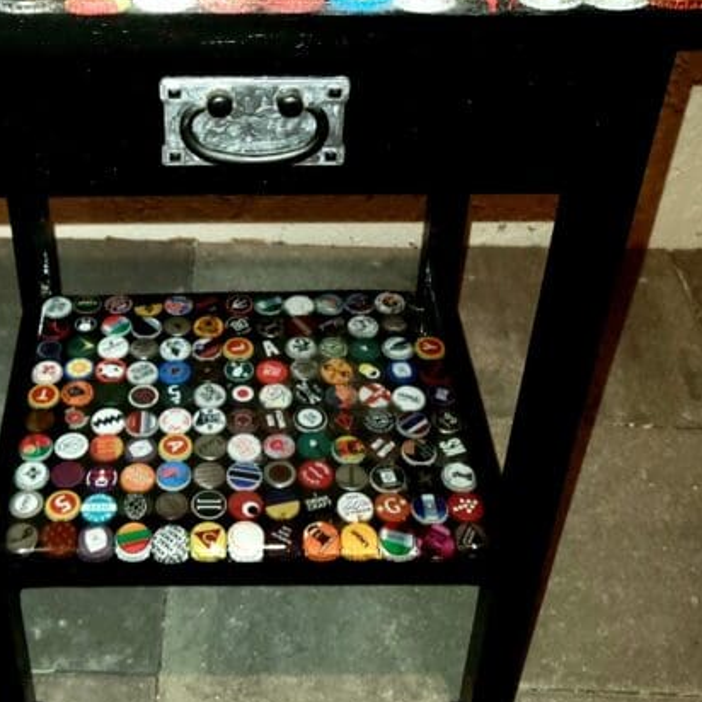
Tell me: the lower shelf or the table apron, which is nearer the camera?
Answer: The table apron.
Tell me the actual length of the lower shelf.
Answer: 1.2 feet.
